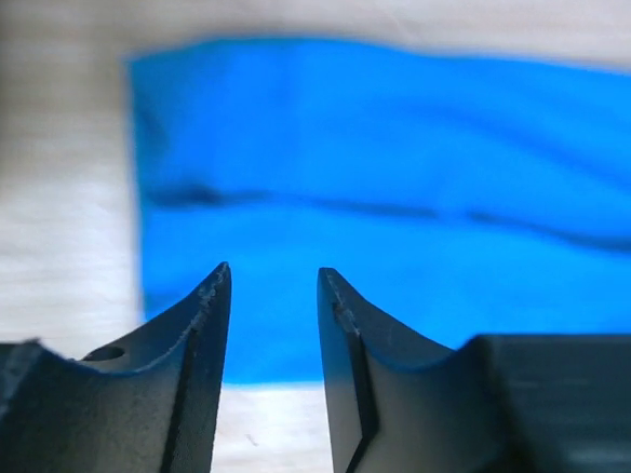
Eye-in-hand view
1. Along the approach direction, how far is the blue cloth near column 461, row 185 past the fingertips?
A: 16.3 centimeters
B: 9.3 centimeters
B
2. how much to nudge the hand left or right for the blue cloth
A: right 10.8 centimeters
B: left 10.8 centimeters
A
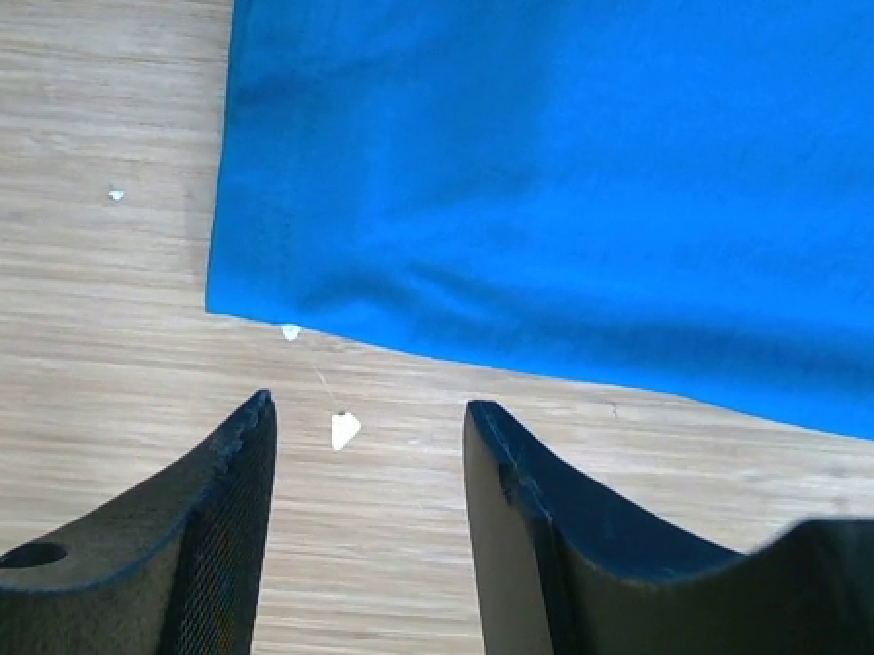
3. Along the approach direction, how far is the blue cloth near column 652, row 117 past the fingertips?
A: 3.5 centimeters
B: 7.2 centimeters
B
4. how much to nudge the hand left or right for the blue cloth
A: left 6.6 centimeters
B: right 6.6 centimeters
B
